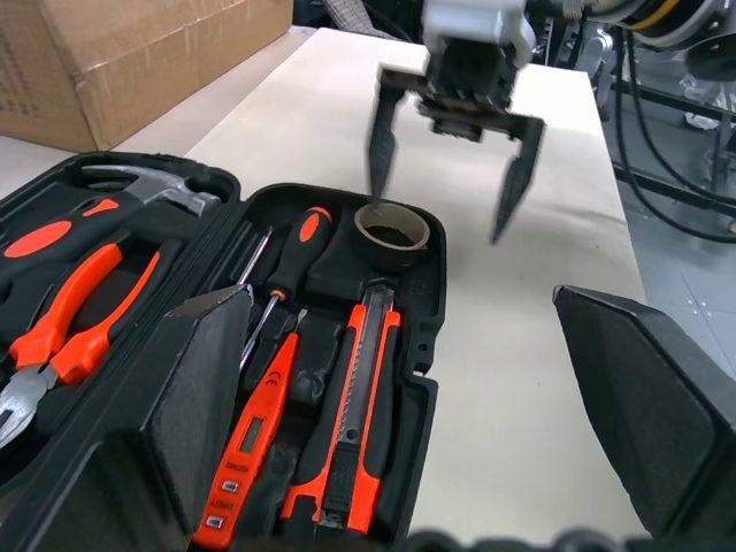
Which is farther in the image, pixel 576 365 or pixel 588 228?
pixel 588 228

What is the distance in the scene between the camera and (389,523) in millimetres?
191

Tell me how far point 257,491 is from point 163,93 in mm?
379

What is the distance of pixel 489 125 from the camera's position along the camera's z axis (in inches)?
11.01

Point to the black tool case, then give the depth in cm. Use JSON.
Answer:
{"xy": [427, 345], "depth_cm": 24.9}

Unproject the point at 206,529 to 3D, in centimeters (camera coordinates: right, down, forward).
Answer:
(-6.5, 10.1, 18.3)

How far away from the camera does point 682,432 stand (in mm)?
63

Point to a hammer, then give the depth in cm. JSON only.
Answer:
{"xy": [148, 185], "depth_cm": 32.1}

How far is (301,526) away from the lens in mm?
189

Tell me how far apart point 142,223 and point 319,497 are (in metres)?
0.201

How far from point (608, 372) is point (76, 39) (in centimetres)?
40.7

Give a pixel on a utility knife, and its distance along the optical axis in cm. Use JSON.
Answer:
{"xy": [352, 437], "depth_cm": 21.6}

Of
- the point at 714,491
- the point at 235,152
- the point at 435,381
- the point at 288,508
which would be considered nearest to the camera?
the point at 714,491

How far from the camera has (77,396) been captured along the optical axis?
0.675 ft

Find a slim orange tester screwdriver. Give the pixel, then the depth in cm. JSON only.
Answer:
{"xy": [247, 449], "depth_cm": 20.6}

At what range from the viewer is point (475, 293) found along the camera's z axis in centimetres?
30.6

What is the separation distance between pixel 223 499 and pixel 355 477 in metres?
0.057

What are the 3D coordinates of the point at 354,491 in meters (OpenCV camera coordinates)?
(-0.005, 0.094, 0.201)

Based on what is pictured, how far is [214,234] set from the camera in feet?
0.954

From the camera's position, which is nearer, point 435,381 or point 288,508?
point 288,508

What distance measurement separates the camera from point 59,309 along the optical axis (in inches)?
9.20
